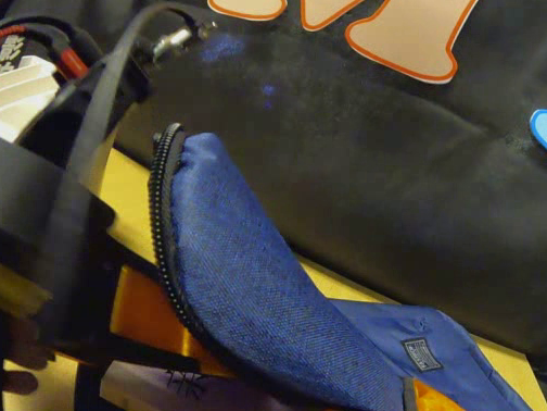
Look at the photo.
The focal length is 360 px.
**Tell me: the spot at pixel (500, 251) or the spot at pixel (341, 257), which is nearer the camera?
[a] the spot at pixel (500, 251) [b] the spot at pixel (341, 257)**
a

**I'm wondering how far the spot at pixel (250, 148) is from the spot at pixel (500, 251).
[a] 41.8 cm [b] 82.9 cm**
a

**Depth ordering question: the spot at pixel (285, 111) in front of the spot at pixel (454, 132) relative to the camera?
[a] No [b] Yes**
a

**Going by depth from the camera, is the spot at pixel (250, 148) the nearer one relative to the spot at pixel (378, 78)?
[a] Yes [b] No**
b

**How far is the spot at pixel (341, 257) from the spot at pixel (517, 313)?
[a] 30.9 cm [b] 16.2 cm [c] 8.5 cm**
a

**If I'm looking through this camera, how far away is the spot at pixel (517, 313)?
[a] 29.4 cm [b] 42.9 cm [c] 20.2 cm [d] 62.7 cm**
b

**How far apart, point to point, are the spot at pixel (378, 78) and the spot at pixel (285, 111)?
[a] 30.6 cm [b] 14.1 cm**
b

